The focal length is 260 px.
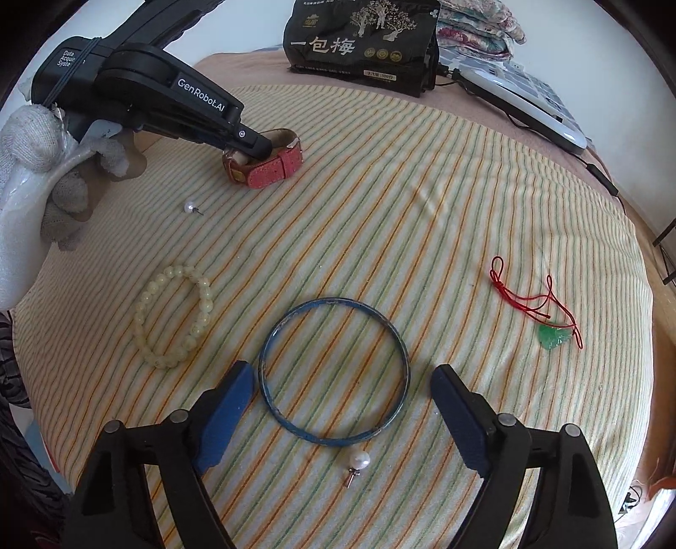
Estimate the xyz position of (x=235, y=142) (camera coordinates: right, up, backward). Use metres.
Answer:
(-0.070, 0.102, -0.144)

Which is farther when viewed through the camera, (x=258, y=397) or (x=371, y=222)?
(x=371, y=222)

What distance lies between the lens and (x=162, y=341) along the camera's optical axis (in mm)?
119

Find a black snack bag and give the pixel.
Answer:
(363,38)

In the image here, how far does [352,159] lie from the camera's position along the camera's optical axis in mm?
176

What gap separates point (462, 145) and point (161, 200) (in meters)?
0.265

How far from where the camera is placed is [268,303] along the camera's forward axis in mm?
129

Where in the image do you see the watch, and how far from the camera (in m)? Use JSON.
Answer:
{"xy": [275, 168], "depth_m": 0.153}

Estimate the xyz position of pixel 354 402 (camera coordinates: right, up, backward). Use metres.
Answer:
(0.007, -0.048, -0.109)

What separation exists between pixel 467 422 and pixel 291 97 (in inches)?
13.20

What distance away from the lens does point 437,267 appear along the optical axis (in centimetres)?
13.6

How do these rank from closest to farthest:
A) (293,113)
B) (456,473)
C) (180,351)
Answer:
(456,473), (180,351), (293,113)

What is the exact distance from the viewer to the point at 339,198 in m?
0.158

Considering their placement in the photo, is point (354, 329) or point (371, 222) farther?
point (371, 222)

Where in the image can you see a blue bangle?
(333, 301)

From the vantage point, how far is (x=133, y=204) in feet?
0.555

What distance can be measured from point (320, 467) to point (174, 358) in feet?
0.296

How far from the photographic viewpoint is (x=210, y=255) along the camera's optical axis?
0.465ft

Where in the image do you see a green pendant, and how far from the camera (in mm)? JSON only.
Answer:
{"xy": [554, 335], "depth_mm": 117}

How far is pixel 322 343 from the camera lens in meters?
0.120

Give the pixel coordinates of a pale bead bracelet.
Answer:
[141,315]
